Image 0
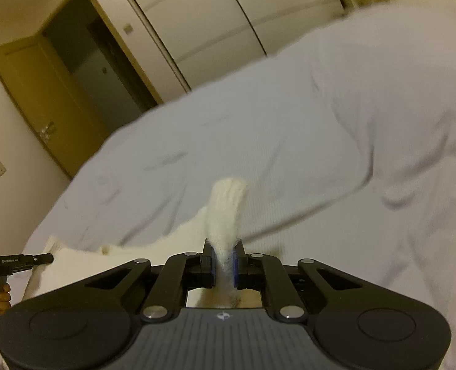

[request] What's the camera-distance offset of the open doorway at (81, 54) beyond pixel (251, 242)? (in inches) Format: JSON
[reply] {"value_in": 76.7}
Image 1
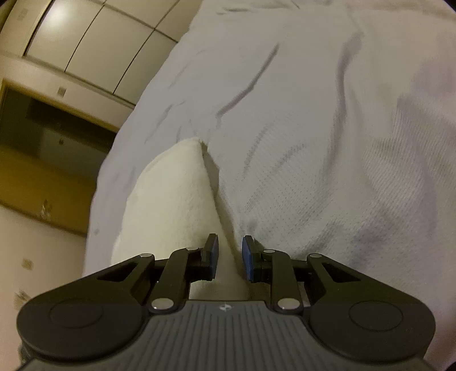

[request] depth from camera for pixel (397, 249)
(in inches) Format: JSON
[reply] {"value_in": 3.6}
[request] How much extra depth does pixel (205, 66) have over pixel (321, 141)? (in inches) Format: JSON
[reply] {"value_in": 11.8}
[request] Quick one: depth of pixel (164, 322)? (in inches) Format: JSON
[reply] {"value_in": 1.9}
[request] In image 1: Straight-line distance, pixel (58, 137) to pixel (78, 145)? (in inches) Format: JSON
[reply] {"value_in": 13.3}
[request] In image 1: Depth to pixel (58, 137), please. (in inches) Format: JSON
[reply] {"value_in": 79.0}
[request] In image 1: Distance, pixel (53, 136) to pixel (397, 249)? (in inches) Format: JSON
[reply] {"value_in": 123.6}
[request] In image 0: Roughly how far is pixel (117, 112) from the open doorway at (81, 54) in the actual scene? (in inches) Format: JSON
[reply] {"value_in": 40.2}
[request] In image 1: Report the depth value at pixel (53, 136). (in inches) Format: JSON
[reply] {"value_in": 77.6}
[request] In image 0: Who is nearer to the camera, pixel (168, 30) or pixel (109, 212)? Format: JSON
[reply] {"value": "pixel (109, 212)"}
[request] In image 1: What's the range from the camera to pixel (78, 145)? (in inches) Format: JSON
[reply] {"value_in": 85.3}
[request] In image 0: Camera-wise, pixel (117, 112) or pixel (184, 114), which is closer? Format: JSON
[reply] {"value": "pixel (184, 114)"}
